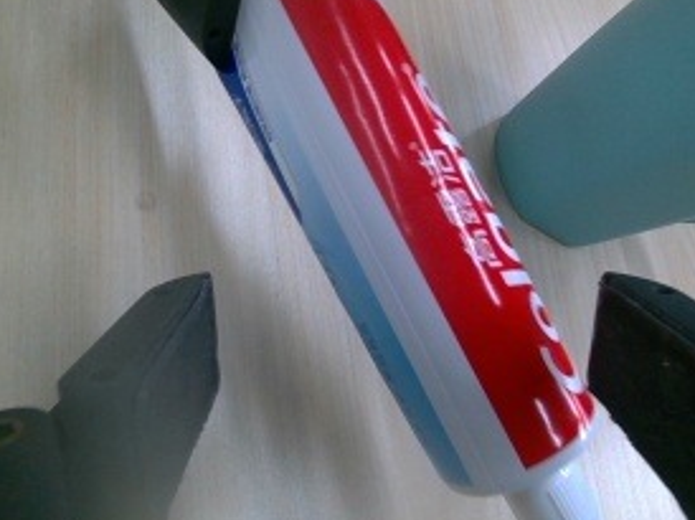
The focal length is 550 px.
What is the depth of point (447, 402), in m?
0.11
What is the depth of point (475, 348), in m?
0.10
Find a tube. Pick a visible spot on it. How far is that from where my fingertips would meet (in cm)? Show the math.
Where the fingertips would meet: pixel (397, 305), depth ≈ 11.2 cm
Tube: pixel (323, 79), depth ≈ 10.4 cm
Forward = object depth − fingertip depth = 10.4 − 11.2 = -0.8 cm
Right of the fingertips ≈ -1.5 cm
Down from the fingertips ≈ -4.3 cm
Straight-line distance = √(forward² + right² + down²) = √((-0.8)² + (-1.5)² + (-4.3)²) = 4.6 cm
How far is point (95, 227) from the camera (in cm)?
15.2
